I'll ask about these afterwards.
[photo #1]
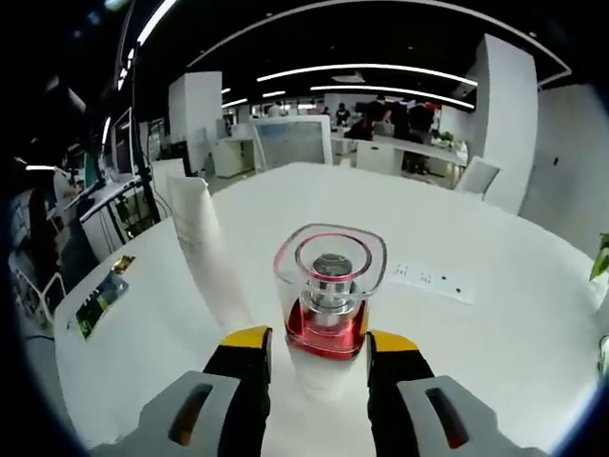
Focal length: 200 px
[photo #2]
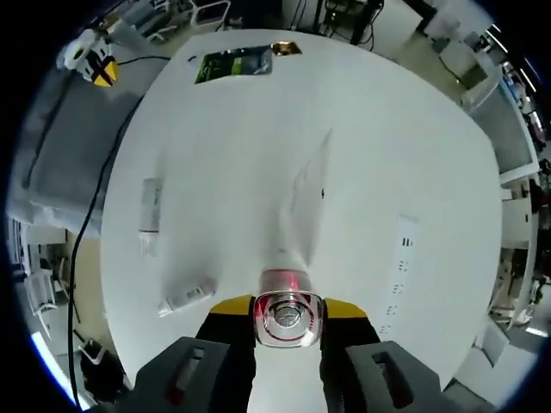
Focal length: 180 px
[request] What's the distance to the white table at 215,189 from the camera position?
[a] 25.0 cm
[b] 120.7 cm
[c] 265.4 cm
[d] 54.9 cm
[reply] a
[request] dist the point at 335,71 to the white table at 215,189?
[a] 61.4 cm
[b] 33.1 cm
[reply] b
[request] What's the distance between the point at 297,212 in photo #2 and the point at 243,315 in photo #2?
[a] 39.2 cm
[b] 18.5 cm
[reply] b
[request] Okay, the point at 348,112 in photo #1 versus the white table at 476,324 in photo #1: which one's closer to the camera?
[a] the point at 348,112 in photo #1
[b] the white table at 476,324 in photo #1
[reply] b
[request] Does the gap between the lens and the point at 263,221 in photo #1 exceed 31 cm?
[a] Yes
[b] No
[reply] a
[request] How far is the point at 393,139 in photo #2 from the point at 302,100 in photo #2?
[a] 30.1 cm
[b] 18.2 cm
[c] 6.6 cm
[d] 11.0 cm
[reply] b
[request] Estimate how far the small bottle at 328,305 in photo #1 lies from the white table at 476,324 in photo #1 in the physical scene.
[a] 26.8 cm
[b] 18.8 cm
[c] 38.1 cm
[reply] a
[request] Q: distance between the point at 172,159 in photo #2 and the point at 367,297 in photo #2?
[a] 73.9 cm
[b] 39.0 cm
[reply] b
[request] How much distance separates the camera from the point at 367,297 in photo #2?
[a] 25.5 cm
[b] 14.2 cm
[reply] a
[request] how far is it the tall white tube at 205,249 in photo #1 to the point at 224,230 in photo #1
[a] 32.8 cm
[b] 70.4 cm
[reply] a
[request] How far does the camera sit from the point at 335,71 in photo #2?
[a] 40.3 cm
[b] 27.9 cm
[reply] b
